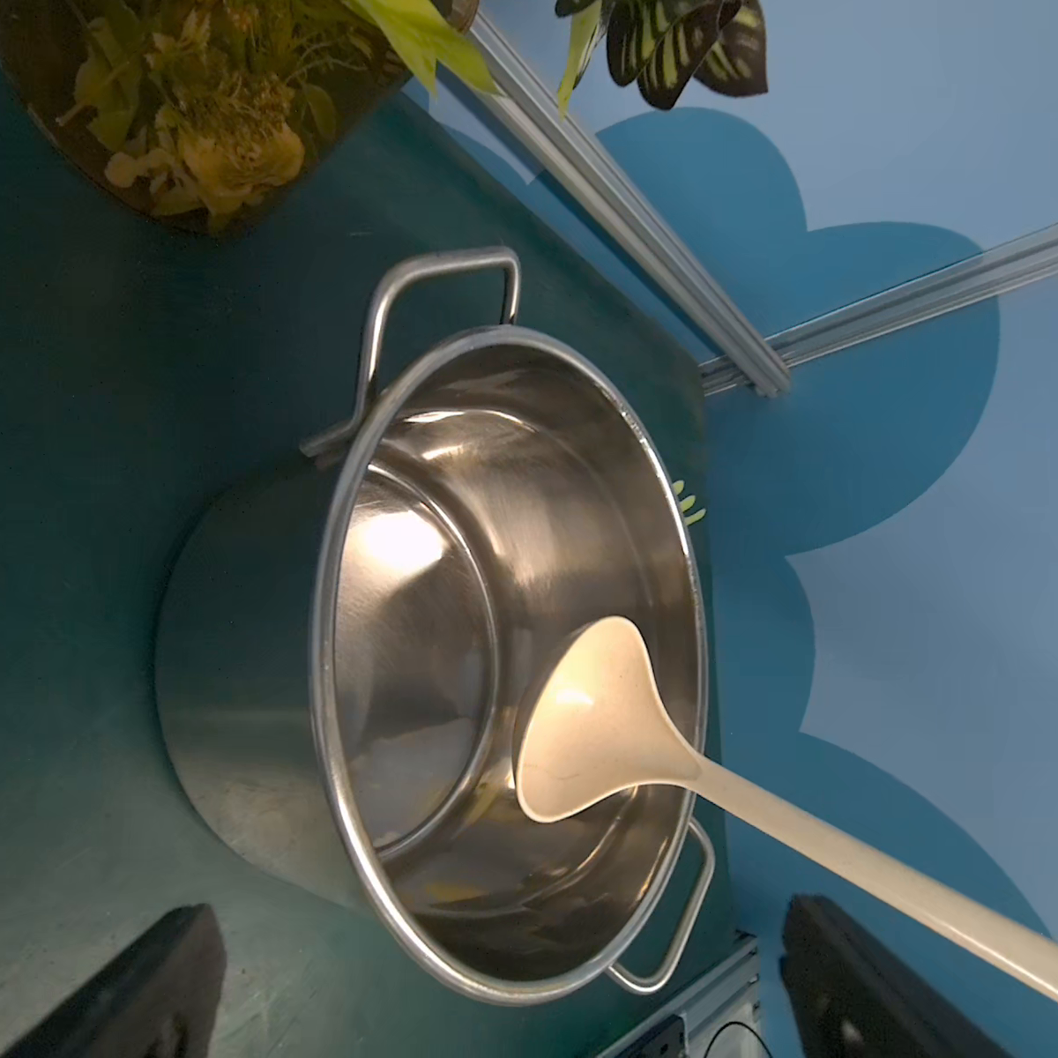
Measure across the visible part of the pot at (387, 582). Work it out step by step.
Physical size ≈ 28.6 cm
Edge pixels: (156, 657), (701, 608)
Size in pixels = √((701 - 156)² + (657 - 608)²) = 547 px
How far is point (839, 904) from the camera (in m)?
0.684
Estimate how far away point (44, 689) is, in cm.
25.3
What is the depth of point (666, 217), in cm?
61.3
